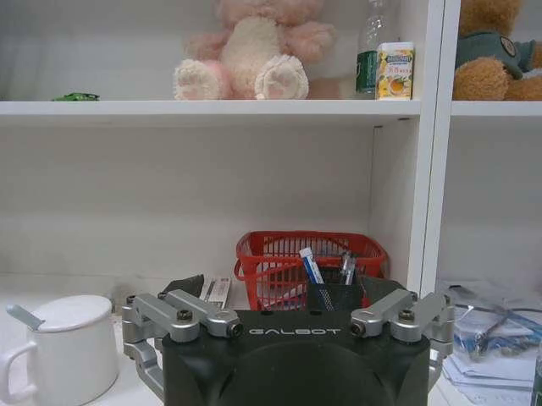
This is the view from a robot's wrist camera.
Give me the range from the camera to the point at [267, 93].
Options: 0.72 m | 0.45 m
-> 0.45 m
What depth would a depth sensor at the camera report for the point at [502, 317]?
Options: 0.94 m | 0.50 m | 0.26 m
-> 0.50 m
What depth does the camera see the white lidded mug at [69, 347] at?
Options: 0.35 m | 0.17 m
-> 0.35 m
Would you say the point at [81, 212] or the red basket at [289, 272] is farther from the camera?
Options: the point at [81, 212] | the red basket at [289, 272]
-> the point at [81, 212]
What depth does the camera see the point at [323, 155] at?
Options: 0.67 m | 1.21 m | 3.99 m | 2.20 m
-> 0.67 m
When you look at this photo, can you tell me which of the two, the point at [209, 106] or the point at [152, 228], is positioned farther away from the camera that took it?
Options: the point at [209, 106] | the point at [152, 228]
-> the point at [152, 228]
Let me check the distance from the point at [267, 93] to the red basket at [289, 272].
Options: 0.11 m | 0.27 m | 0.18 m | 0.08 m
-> 0.27 m
